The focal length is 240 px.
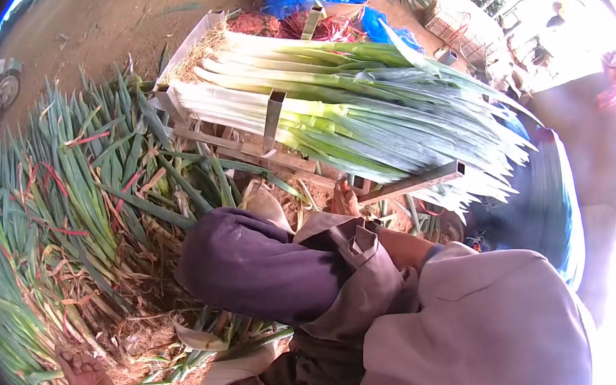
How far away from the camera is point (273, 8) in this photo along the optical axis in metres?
0.872

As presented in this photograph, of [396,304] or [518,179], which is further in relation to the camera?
[518,179]

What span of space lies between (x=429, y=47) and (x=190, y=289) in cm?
166.9

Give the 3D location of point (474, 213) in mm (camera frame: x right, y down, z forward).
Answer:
(713, 86, 822)

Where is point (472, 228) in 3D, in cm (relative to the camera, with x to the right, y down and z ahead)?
(71.7, 15.4, 83.3)

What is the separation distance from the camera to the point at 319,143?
20.22 inches

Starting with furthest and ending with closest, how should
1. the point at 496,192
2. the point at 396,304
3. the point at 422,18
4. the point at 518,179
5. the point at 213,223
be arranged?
the point at 422,18, the point at 518,179, the point at 496,192, the point at 396,304, the point at 213,223

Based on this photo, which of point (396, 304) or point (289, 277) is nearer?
point (289, 277)

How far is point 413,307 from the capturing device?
30.8cm

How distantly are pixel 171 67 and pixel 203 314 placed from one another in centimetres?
63.3

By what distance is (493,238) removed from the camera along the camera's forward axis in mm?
699

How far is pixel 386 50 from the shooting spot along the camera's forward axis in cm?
48.6

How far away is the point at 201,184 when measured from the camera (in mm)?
693

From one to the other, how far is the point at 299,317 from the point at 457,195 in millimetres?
545

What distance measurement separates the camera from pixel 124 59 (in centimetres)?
72.9

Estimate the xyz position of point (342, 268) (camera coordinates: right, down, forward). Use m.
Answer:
(0.059, 0.129, 0.384)

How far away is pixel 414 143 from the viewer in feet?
1.386

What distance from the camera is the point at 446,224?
0.852m

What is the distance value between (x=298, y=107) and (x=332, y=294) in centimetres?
33.3

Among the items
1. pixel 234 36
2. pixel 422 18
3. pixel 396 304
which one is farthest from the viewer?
pixel 422 18

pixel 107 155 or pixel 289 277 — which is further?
pixel 107 155

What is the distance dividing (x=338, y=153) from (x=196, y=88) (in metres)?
0.348

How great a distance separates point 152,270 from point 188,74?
0.526 meters
